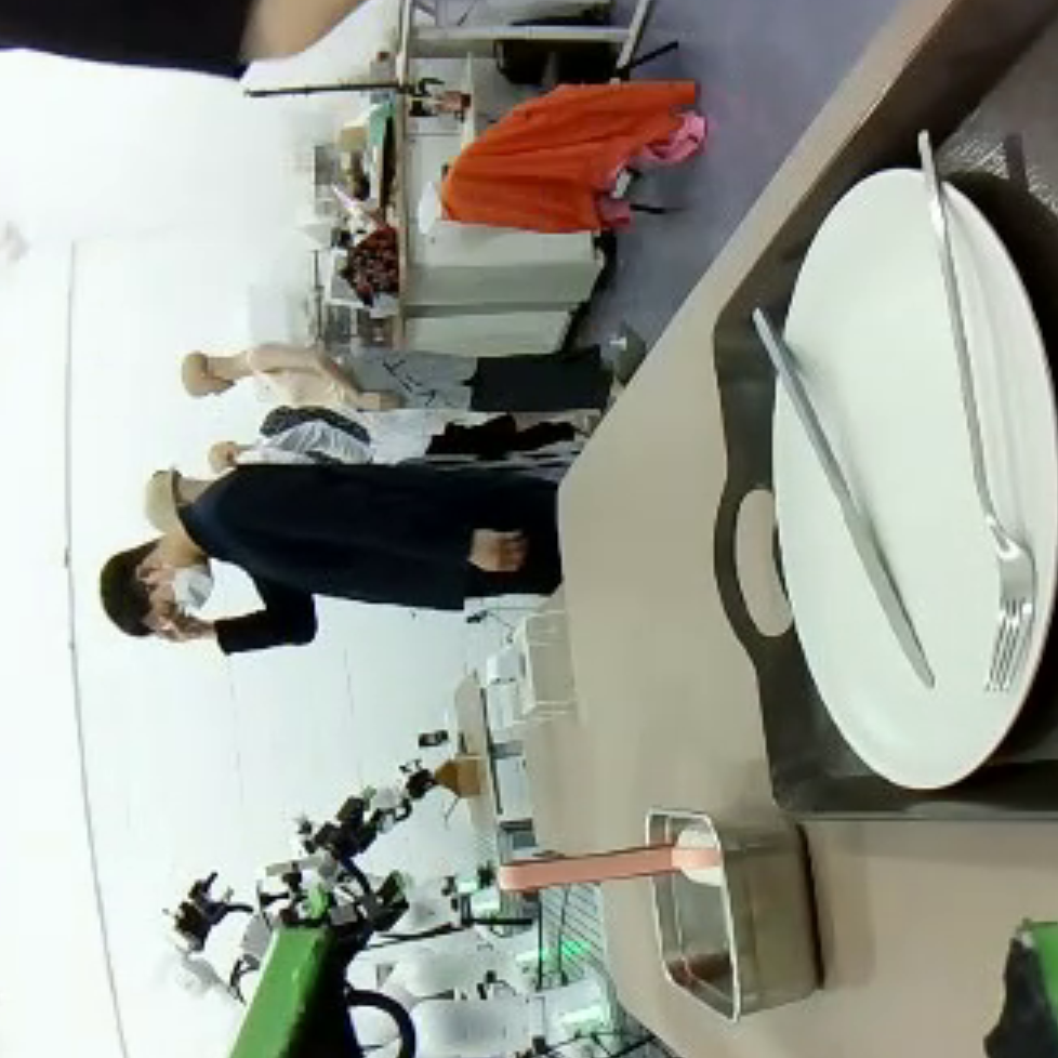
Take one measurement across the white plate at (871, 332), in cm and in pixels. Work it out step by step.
Actual span: about 25.5 cm
Edge pixels: (916, 173), (916, 787)
Span in the image = 787 - 173 = 614 px
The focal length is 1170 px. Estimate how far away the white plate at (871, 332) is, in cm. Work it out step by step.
Distance from the camera = focal length * actual span / span in the image = 1170 * 25.5 / 614 = 48.6 cm
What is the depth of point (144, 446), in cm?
418.8
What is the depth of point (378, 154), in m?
3.778
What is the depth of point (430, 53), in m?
3.648
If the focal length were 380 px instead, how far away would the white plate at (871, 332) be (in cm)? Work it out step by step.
Distance from the camera = focal length * actual span / span in the image = 380 * 25.5 / 614 = 15.8 cm
